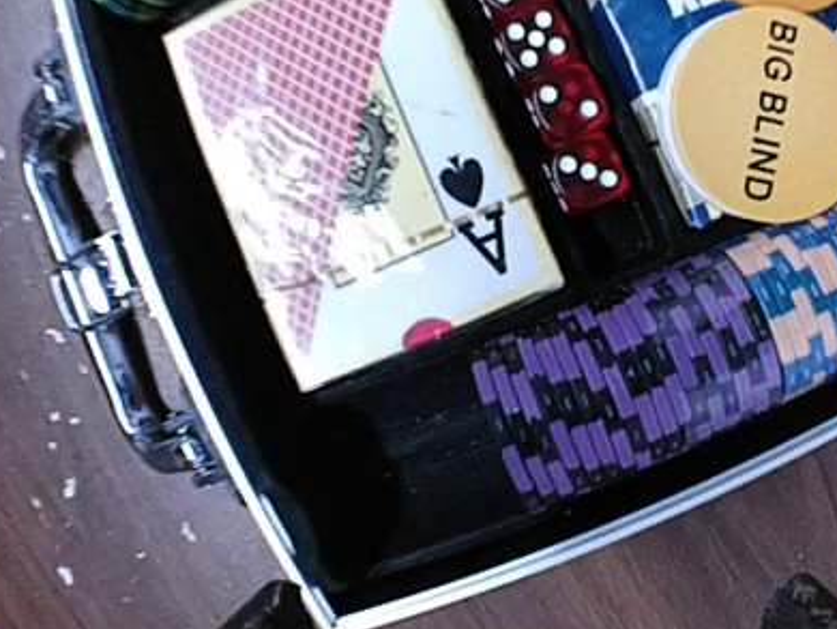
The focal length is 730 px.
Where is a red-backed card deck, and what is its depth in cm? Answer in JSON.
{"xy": [378, 205], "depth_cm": 15.4}
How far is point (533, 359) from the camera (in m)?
0.146
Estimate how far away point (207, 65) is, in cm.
15.2
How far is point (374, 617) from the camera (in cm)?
14.9
